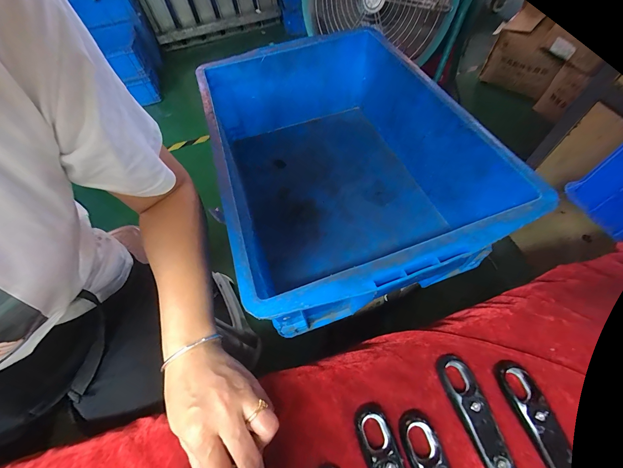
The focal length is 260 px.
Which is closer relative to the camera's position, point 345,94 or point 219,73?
point 219,73

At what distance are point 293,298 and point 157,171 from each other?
0.18 metres

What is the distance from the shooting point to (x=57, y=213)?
0.694 feet

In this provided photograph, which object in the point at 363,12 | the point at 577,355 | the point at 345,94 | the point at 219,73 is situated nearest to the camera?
the point at 577,355

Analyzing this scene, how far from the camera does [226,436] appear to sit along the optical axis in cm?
21.0

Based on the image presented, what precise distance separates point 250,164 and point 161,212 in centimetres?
25.6

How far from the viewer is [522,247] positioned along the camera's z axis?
906 mm

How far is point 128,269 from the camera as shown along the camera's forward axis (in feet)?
1.37

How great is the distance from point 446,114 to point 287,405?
1.394 feet

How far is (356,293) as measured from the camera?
0.826 feet

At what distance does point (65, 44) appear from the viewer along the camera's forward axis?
6.08 inches

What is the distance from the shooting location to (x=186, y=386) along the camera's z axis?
0.23m

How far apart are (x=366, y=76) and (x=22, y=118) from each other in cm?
57.8

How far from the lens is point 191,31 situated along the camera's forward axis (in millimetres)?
2231

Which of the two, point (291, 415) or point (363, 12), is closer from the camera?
point (291, 415)

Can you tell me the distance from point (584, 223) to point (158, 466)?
1.04 m

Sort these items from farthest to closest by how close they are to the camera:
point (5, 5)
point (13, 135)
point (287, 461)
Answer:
point (287, 461) > point (13, 135) > point (5, 5)

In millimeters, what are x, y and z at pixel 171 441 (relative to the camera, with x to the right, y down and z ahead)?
(-133, 197, 252)

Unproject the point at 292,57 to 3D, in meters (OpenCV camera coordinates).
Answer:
(-0.038, -0.351, 0.526)

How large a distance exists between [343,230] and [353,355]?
22.8cm

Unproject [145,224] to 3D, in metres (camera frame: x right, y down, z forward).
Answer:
(-0.200, -0.012, 0.318)

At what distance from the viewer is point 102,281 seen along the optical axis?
36.1cm
